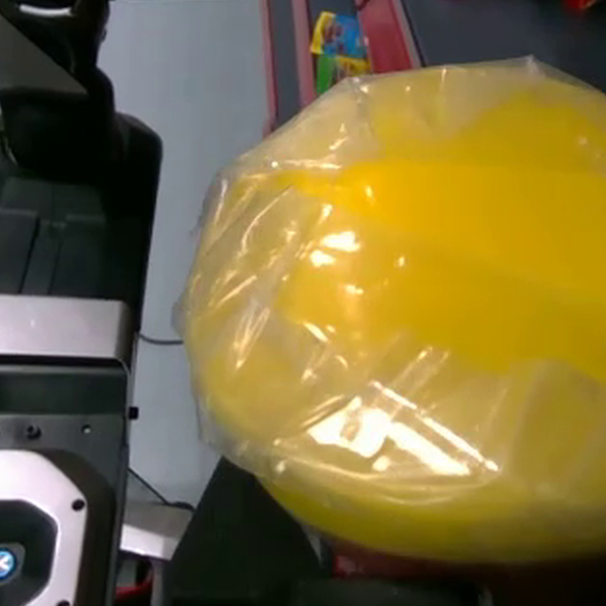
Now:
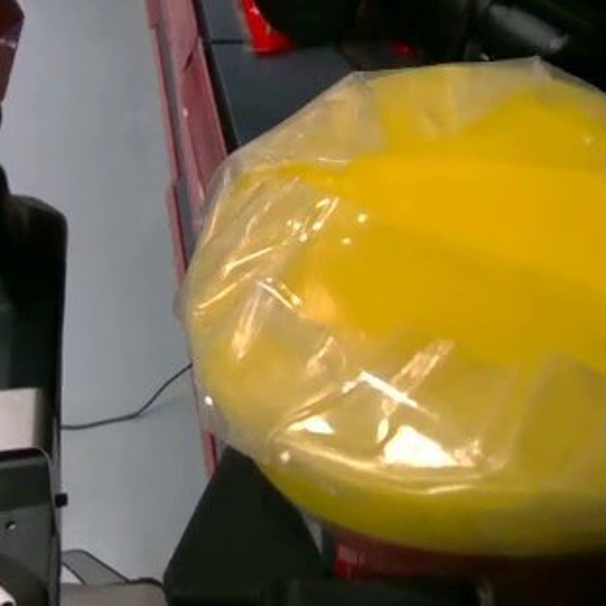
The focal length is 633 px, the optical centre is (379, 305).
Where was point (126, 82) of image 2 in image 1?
[231, 18]
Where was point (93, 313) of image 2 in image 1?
[183, 239]
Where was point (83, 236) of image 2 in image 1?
[179, 164]
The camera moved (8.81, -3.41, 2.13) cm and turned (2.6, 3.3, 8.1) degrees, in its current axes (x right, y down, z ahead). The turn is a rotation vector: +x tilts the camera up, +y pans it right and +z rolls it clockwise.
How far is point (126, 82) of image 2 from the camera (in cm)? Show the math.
Match in image 1: (231, 18)
Lens distortion: small
Without the rotation = (231, 18) rotated by (-2.6, -3.3, -8.1) degrees = (158, 73)
Disparity in x = 158 - 126 = 32 px
Pixels from centre = 158 - 379 = -221 px
Depth = (focal length * move right - pixels from centre * move ahead) / disparity = (633 * 8.81 - (-221) * 2.13) / 32 = (5576.73 - (-470.73)) / 32 = 6047.46 / 32 = 189.0 cm
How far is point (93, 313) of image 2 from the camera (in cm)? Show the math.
Match in image 1: (183, 239)
Lens distortion: small
Without the rotation = (183, 239) rotated by (-2.6, -3.3, -8.1) degrees = (137, 298)
Disparity in x = 137 - 93 = 44 px
Pixels from centre = 137 - 379 = -242 px
Depth = (focal length * move right - pixels from centre * move ahead) / disparity = (633 * 8.81 - (-242) * 2.13) / 44 = (5576.73 - (-515.46)) / 44 = 6092.19 / 44 = 138.5 cm
